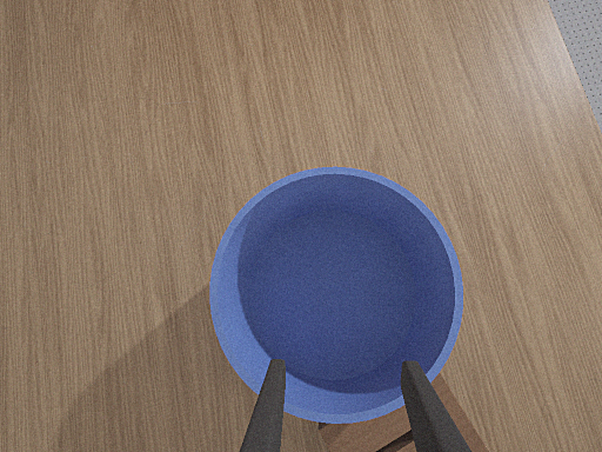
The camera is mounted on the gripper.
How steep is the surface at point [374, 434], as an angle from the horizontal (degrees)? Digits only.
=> 0
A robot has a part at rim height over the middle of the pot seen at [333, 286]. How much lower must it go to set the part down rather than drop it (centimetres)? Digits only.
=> 8.0
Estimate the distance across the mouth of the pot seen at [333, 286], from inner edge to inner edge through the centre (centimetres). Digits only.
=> 12.4
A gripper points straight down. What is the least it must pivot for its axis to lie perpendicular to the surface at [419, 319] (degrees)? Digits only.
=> 89
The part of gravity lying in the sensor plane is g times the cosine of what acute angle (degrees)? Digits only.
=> 78
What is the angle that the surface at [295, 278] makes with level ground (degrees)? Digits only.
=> 0
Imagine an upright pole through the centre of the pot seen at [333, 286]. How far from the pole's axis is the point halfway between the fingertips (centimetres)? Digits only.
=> 3.2
